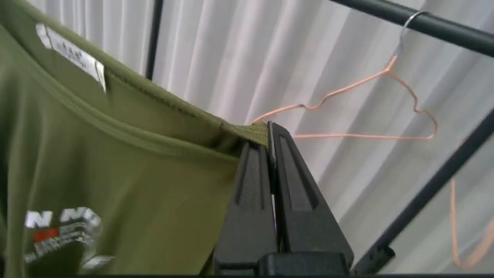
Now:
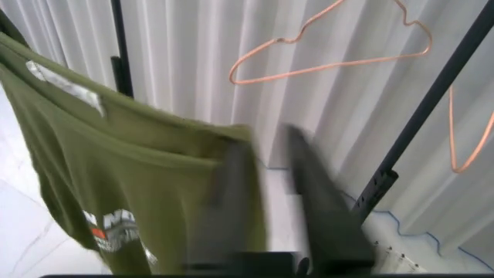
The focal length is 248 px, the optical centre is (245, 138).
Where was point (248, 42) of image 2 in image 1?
[262, 95]
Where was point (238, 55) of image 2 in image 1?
[251, 104]
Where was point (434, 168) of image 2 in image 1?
[429, 250]
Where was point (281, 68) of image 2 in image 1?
[289, 123]
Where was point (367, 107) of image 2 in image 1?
[366, 176]
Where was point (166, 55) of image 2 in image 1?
[183, 91]
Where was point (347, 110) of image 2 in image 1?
[347, 175]
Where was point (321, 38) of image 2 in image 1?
[331, 104]
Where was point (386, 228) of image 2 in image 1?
out of view
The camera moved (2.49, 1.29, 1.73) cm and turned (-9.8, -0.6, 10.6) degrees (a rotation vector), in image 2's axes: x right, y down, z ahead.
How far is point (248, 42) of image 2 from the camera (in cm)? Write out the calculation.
In image 1: (262, 95)
Lens distortion: small
Corrected for the turn = (262, 95) rotated by (9.8, 0.6, -10.6) degrees = (253, 47)
Disparity in x = 253 - 248 = 5 px, too small to triangulate
Depth ≈ 112.2 cm
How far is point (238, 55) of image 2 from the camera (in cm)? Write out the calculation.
In image 1: (251, 104)
Lens distortion: small
Corrected for the turn = (251, 104) rotated by (9.8, 0.6, -10.6) degrees = (243, 59)
Disparity in x = 243 - 238 = 5 px, too small to triangulate
Depth ≈ 121.3 cm
